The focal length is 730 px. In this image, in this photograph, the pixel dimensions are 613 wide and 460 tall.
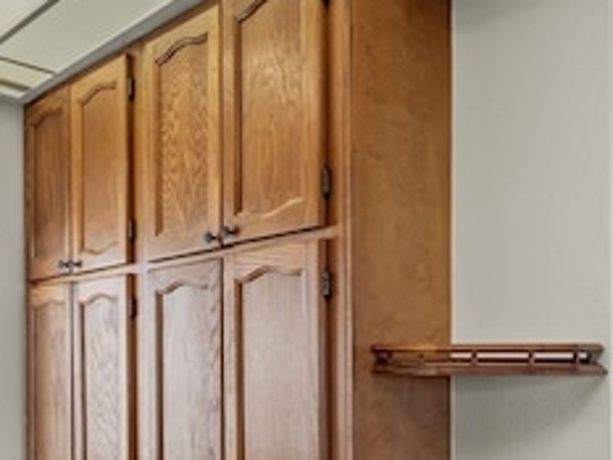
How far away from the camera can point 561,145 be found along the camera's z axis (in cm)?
190

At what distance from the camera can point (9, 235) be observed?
2542 millimetres

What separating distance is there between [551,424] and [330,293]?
587mm

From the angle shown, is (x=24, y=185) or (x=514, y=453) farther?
(x=24, y=185)

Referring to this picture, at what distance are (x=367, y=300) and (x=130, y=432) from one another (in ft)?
2.77

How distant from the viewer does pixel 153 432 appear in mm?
2009

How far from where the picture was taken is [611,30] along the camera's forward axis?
189 cm

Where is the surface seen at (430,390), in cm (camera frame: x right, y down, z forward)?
(29, 40, 190)

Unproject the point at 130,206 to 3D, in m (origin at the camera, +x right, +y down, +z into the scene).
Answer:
(-0.54, -0.07, 2.20)

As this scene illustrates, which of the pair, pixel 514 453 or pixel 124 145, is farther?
pixel 124 145

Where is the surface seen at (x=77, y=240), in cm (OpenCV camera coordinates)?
(-75, 3, 235)

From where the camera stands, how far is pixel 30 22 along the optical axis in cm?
210

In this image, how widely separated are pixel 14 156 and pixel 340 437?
1674mm

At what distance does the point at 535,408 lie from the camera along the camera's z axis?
184cm

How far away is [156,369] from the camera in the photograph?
2035mm

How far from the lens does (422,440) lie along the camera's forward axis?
185cm

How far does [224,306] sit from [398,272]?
43cm

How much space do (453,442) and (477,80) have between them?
2.95 ft

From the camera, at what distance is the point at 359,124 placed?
5.82 feet

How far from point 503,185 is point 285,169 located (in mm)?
517
